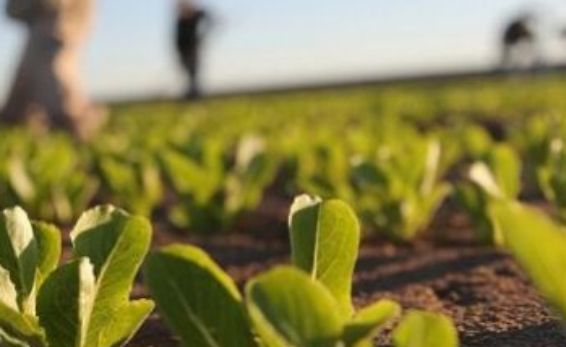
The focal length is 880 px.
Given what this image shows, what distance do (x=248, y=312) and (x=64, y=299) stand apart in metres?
0.34

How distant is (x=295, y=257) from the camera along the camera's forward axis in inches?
51.3

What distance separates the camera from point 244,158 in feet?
10.6

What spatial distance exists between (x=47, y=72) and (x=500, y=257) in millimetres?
6923

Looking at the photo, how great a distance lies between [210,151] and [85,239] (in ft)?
5.88

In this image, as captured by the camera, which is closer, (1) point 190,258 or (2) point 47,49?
(1) point 190,258

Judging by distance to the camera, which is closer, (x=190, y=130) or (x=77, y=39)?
(x=190, y=130)

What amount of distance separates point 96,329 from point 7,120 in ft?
26.2

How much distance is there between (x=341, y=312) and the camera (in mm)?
1170

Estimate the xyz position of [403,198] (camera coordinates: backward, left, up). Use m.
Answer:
(-2.78, -0.36, -0.08)

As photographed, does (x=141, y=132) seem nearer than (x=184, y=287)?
No

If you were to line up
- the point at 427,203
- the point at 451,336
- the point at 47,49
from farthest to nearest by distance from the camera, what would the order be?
the point at 47,49 → the point at 427,203 → the point at 451,336

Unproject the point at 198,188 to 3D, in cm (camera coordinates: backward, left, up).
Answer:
(-301, 29, -5)

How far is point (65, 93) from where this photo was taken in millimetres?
8687

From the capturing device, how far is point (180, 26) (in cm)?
1581

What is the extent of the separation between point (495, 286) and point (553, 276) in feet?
4.03

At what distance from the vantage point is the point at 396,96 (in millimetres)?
11218

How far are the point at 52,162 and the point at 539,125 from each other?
2.24m

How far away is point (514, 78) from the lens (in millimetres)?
15772

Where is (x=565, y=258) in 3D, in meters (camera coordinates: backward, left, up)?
(-0.88, -0.27, -0.08)

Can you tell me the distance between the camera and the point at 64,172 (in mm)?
3378

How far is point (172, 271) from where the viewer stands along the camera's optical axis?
112 cm

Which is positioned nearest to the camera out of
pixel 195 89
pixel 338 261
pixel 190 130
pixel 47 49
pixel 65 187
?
pixel 338 261
